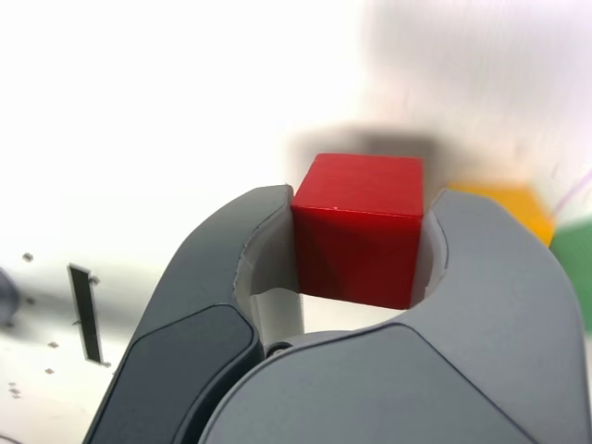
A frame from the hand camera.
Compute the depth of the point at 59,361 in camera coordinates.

415 mm

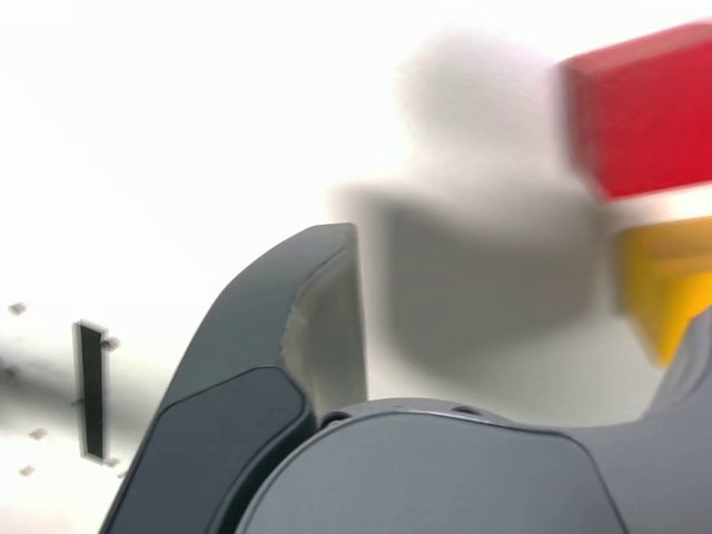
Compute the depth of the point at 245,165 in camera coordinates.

196 mm

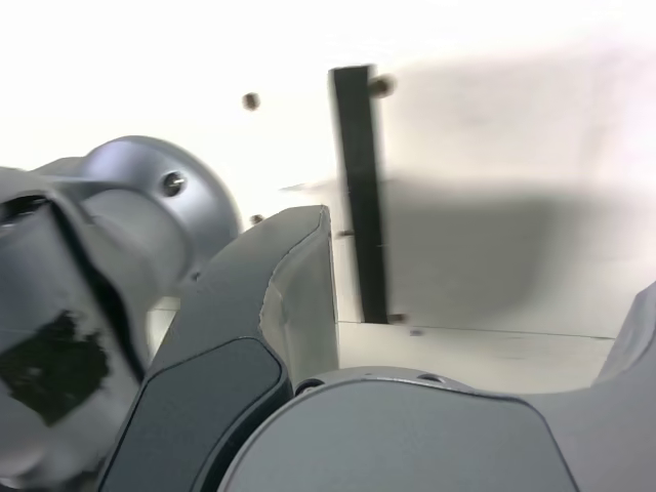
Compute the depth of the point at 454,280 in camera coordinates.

223 mm

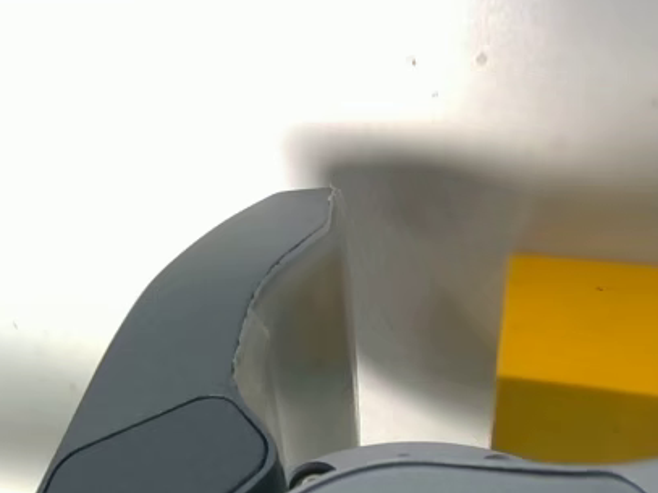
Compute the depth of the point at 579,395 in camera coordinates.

113 mm

